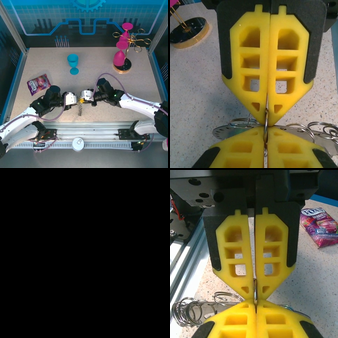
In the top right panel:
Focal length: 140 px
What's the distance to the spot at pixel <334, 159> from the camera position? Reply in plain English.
Estimated at 19.5 cm.
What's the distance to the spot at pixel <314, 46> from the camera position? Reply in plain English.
Approximately 6.7 cm.
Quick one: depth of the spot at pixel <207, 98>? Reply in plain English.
33.6 cm, roughly.
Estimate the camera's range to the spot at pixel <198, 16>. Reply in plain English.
Depth: 60.5 cm.
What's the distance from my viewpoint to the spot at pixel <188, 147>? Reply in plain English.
Depth: 28.1 cm.
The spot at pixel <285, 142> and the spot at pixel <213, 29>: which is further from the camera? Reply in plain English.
That would be the spot at pixel <213, 29>.
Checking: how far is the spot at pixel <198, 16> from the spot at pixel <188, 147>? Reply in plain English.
That's roughly 54.2 cm.
